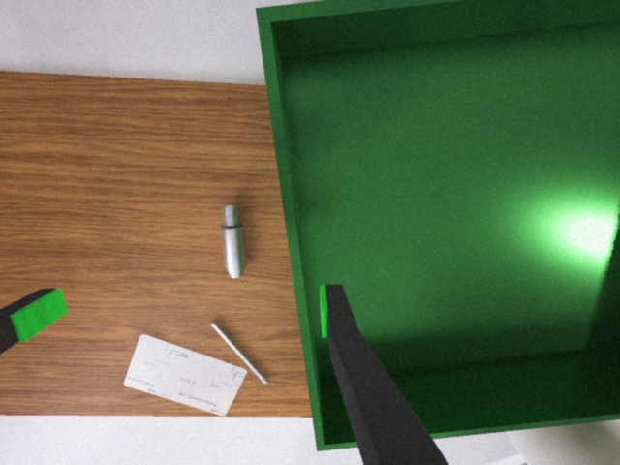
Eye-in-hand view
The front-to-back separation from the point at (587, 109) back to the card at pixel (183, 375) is 5.5 cm.
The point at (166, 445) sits 25.5 cm from the camera.
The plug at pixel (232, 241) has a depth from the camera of 17.9 cm.
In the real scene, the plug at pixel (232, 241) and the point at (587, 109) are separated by 23.1 cm, point to point.
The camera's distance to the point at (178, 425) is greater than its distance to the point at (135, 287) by 4.6 cm.
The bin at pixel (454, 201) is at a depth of 18.7 cm.
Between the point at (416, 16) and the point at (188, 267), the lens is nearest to the point at (416, 16).
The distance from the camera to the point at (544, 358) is 22.8 cm.
